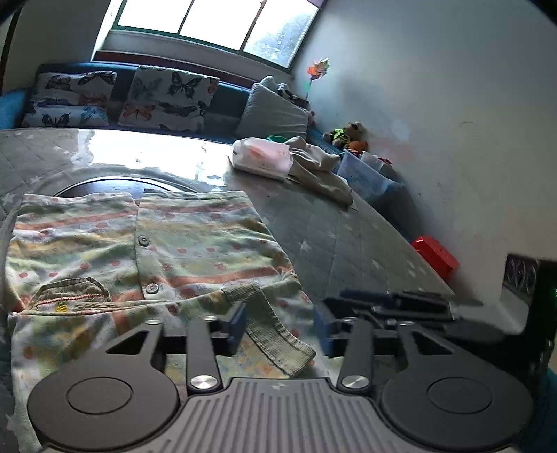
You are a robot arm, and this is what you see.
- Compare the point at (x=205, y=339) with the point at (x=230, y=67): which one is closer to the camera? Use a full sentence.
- Of the point at (x=205, y=339) and the point at (x=230, y=67), the lower depth value goes to the point at (x=205, y=339).
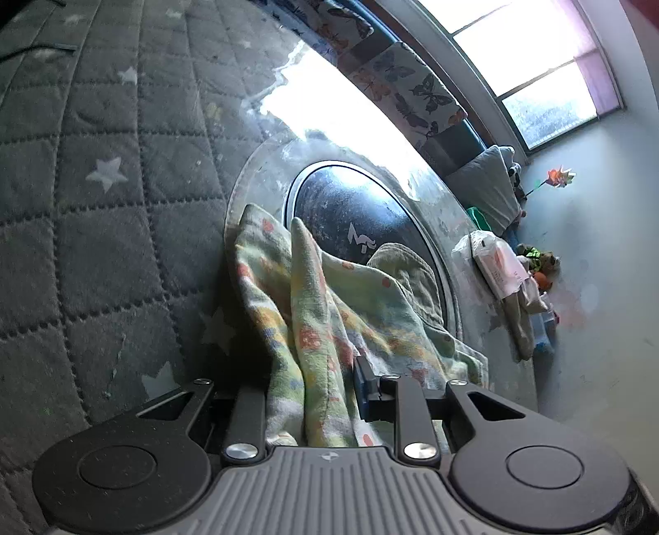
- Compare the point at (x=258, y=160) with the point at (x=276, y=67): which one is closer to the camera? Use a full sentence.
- Of the point at (x=258, y=160) and the point at (x=276, y=67), the lower depth value goes to the point at (x=258, y=160).
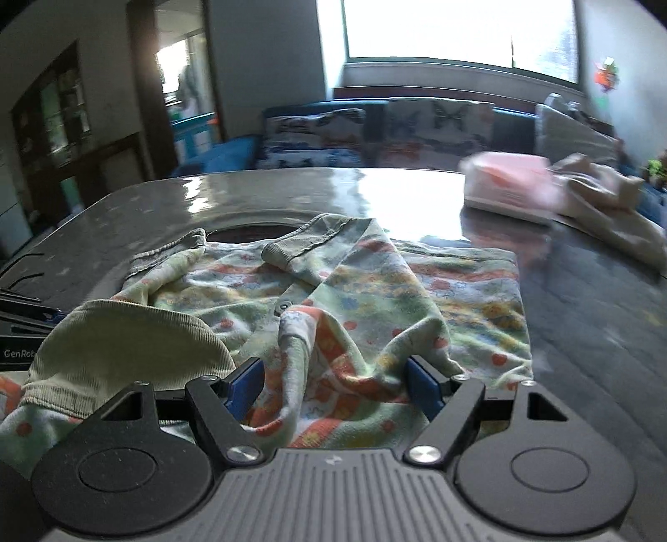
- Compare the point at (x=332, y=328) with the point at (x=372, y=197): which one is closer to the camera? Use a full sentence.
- Of the point at (x=332, y=328) and the point at (x=372, y=197), the lower depth value goes to the point at (x=332, y=328).
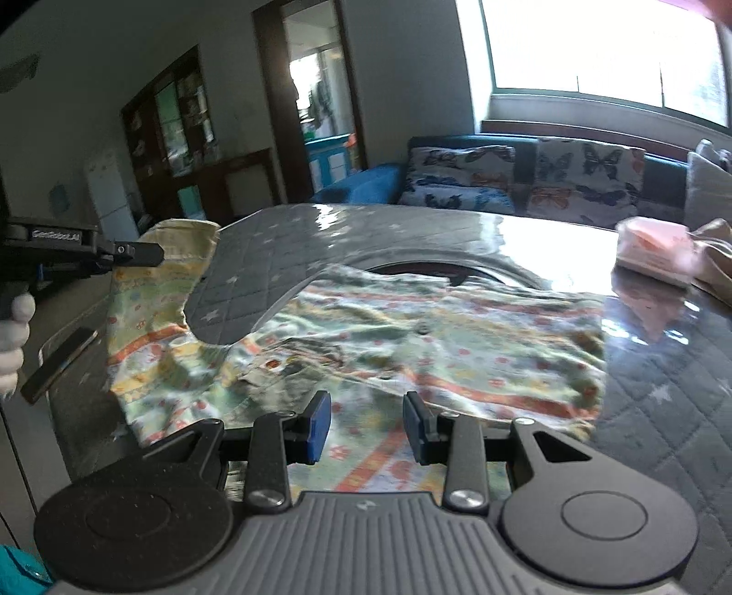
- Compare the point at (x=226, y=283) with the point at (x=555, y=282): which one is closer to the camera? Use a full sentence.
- Of the point at (x=226, y=283) and the point at (x=555, y=282), the lower depth value goes to the point at (x=555, y=282).
